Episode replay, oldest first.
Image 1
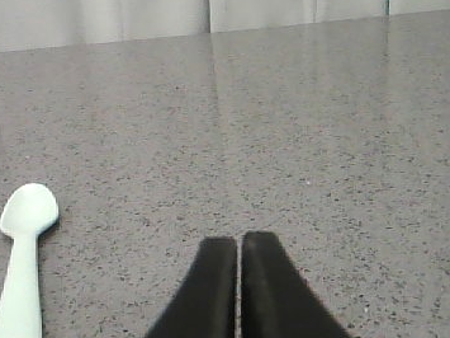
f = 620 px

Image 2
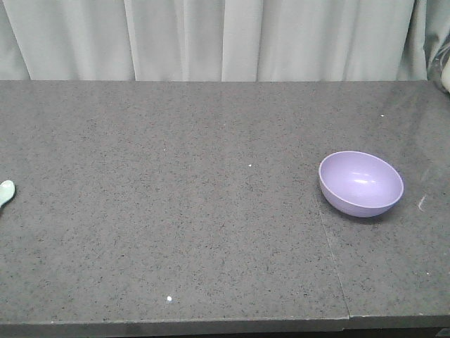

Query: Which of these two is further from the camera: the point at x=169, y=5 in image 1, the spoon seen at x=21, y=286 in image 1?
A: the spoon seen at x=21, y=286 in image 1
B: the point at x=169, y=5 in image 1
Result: B
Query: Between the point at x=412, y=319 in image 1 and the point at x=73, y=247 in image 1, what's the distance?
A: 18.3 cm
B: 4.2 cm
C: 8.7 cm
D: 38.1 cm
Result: A
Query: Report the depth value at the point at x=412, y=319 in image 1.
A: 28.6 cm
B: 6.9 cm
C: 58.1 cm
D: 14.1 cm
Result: A
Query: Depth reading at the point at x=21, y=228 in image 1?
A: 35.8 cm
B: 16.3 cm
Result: A
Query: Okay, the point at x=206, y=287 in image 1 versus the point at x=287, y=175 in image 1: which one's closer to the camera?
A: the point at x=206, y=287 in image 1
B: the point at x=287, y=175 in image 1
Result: A
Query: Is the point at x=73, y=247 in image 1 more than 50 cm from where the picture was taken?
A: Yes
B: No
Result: B
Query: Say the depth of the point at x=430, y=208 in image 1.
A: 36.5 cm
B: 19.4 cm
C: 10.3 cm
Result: A
